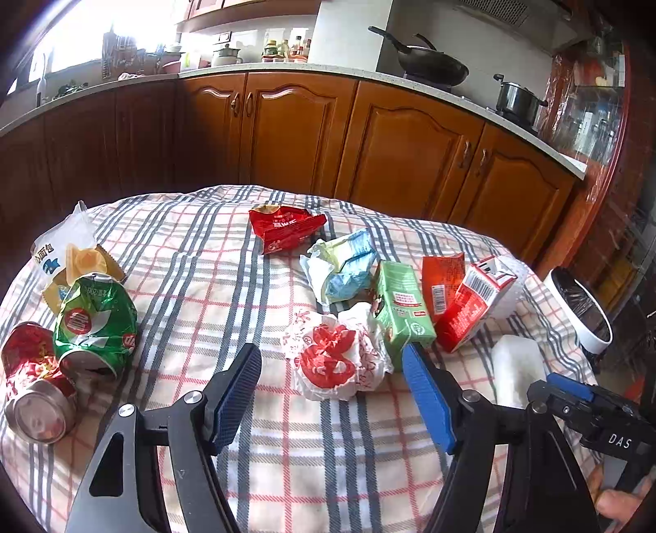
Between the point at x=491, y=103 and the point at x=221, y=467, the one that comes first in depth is the point at x=221, y=467.
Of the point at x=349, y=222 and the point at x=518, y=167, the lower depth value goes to the point at x=349, y=222.
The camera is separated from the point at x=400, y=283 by 8.5 in.
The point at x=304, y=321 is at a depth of 6.6 in.
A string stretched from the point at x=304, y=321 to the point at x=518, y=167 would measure 38.6 in.
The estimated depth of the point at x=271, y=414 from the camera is 6.2 in.
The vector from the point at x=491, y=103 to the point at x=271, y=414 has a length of 57.3 in.
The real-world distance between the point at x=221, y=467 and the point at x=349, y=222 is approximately 12.9 in.
